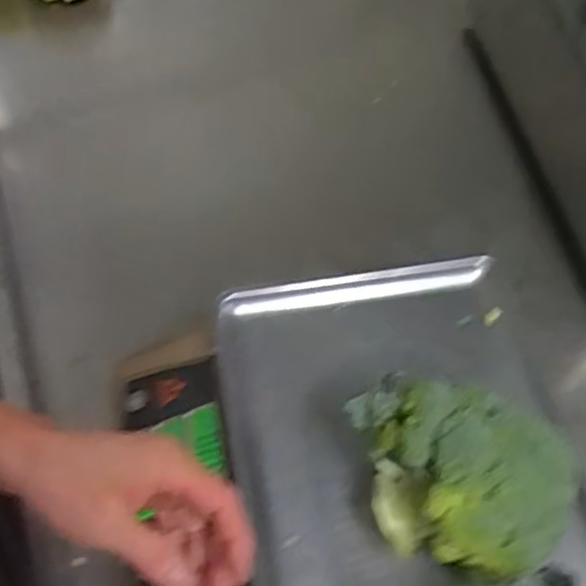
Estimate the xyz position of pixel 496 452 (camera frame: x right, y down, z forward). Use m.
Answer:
(0.119, 0.093, 0.419)

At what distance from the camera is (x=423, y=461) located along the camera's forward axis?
1.417ft

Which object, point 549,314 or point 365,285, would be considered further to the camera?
point 549,314

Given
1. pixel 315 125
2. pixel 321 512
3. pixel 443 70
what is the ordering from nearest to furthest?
pixel 321 512 < pixel 443 70 < pixel 315 125

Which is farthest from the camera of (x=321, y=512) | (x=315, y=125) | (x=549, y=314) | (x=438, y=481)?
(x=315, y=125)

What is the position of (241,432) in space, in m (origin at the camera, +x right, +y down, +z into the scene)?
(-0.038, 0.104, 0.533)

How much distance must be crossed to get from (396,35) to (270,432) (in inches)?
33.28

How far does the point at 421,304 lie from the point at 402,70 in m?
0.691

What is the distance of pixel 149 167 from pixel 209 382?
0.857 meters

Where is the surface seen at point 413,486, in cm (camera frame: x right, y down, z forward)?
(7.5, 12.0, 44.4)

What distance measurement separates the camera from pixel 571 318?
2.457 ft

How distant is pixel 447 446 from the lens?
16.67 inches

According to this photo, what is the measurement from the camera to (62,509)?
37.4cm

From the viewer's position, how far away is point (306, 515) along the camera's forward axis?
50.2 cm

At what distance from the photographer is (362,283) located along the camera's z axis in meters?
0.588

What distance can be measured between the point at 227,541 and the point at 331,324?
0.768 ft

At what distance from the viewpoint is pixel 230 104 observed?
125.2 centimetres

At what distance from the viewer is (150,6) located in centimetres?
113.7

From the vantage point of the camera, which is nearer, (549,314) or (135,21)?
(549,314)

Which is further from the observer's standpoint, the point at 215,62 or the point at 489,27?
the point at 215,62

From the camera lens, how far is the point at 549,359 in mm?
730

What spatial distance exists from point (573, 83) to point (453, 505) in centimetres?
56.2

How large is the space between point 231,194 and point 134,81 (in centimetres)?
26.8
